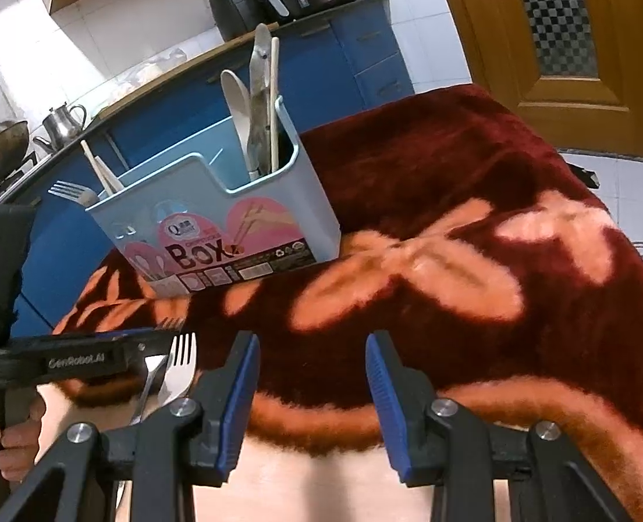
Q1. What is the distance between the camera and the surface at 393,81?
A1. about 1349 millimeters

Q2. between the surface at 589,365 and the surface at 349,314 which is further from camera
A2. the surface at 349,314

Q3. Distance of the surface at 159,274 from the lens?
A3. about 294 millimeters

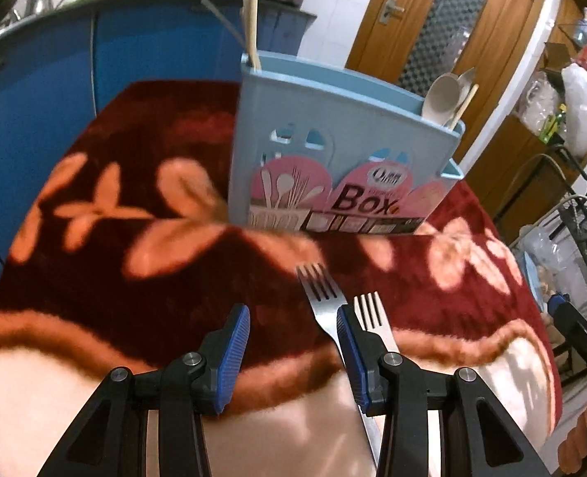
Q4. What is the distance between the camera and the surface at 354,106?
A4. about 119 millimeters

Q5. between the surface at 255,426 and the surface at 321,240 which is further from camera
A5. the surface at 321,240

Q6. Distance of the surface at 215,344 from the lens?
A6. about 86 millimeters

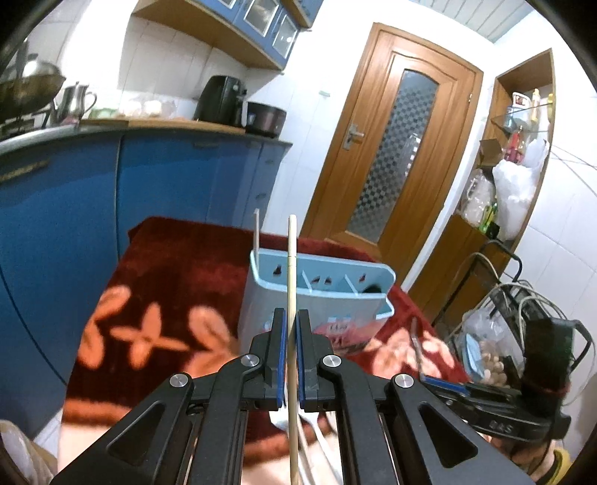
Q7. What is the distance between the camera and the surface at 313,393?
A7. about 68 millimeters

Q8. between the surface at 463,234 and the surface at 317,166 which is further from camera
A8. the surface at 317,166

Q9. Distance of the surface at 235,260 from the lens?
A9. about 407 millimeters

